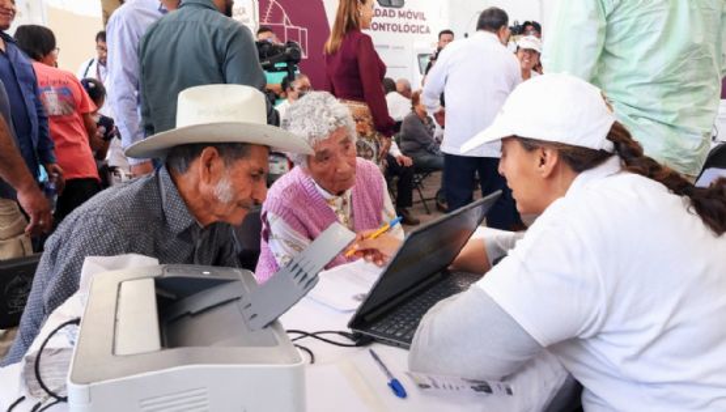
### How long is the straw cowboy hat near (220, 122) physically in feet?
1 foot

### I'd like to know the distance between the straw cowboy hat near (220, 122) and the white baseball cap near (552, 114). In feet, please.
2 feet

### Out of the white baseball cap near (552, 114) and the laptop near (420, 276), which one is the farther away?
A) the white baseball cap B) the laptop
B

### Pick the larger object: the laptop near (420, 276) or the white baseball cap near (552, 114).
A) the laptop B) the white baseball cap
A

